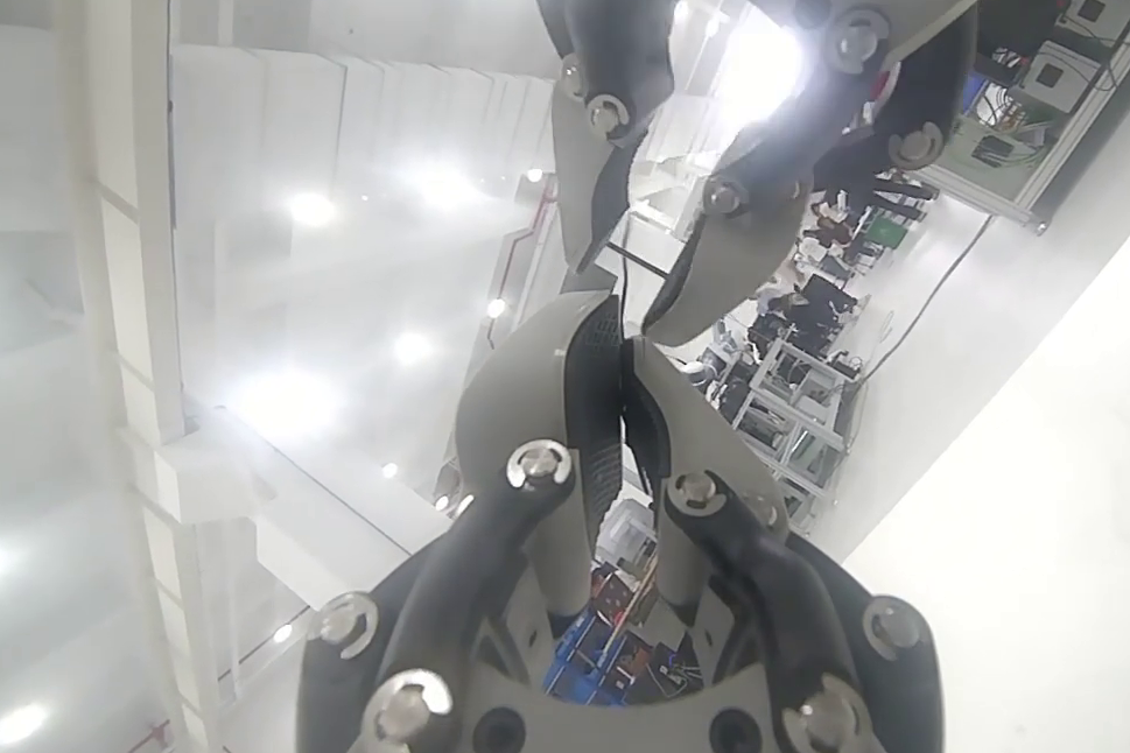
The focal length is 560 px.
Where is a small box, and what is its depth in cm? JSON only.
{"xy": [1058, 75], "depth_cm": 244.0}
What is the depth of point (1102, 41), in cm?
231.3
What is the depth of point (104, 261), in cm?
307.2
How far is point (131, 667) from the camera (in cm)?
475.3
